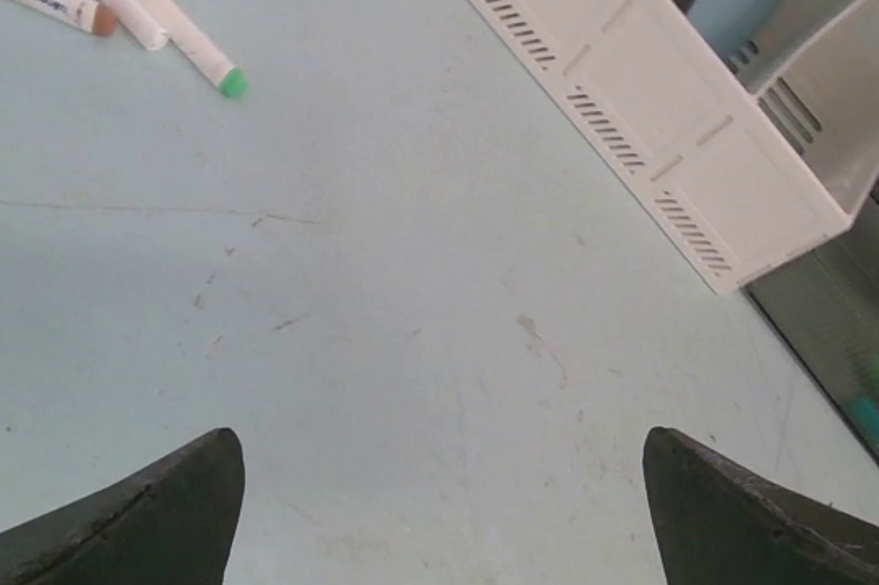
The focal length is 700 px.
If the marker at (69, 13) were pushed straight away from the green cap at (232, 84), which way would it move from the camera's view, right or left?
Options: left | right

left

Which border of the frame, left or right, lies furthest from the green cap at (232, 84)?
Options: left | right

right

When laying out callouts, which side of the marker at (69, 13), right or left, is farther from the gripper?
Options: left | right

left

